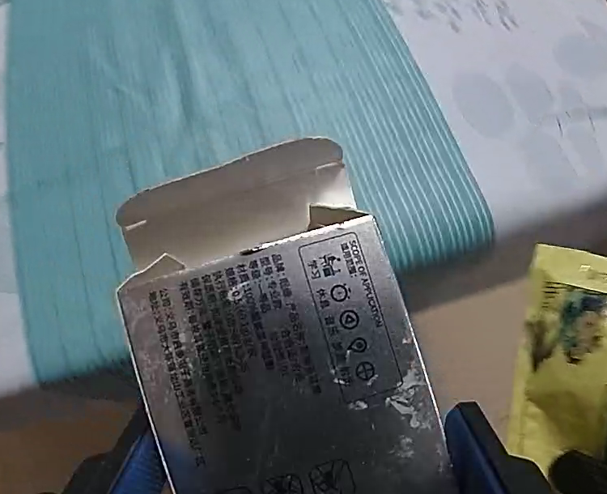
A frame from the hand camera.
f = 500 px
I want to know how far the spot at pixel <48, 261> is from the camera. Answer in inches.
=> 9 inches
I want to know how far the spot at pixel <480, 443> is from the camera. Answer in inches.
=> 3 inches
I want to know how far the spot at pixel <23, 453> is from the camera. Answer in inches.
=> 30 inches
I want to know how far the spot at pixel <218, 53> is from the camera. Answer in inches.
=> 10 inches
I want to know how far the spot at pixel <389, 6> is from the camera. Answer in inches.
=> 11 inches
